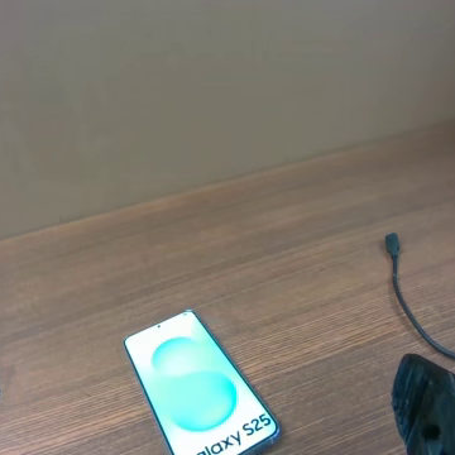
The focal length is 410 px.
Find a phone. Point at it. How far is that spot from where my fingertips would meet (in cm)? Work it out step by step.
Where the fingertips would meet: at (197, 373), depth ≈ 9.5 cm
Phone: at (216, 421), depth ≈ 27.3 cm
Ahead = object depth - fingertip depth = 27.3 - 9.5 = 17.8 cm
Right of the fingertips ≈ 1.1 cm
Down from the fingertips ≈ 9.5 cm
Distance = √(ahead² + right² + down²) = √(17.8² + 1.1² + 9.5²) = 20.2 cm
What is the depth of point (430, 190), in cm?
52.2
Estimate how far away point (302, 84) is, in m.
0.628
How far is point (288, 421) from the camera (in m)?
0.274
